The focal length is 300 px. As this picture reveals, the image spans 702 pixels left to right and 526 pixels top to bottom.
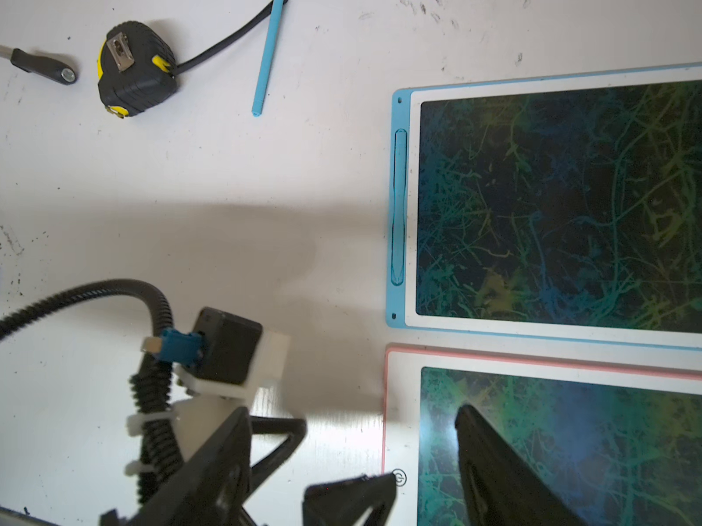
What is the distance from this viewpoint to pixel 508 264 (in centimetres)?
23.3

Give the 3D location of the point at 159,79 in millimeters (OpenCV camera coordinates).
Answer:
(-183, -165, 277)

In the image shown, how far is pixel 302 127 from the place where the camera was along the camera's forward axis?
275 mm

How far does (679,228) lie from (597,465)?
0.169 metres

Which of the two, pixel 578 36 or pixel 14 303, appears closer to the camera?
pixel 578 36

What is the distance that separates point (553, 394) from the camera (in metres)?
0.224

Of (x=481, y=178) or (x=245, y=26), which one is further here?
(x=245, y=26)

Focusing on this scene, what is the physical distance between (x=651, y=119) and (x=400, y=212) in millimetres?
193

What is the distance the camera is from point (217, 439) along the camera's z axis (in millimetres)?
81

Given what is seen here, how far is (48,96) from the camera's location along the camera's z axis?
0.330m

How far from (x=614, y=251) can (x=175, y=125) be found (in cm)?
40.3

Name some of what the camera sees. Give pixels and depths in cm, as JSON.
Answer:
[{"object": "blue-edged tablet", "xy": [582, 204], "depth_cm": 22.6}, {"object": "light-blue stylus", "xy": [267, 59], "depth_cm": 27.9}, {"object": "pink-edged writing tablet", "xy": [582, 446], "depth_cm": 21.9}]

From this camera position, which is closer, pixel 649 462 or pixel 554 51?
pixel 649 462

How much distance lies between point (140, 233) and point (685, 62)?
0.484 metres

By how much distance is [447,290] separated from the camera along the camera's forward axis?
0.786 ft

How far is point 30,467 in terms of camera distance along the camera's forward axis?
30.6cm

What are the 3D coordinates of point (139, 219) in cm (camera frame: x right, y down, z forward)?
(-21.9, -4.2, 29.9)

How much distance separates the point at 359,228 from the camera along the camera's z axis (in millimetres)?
260
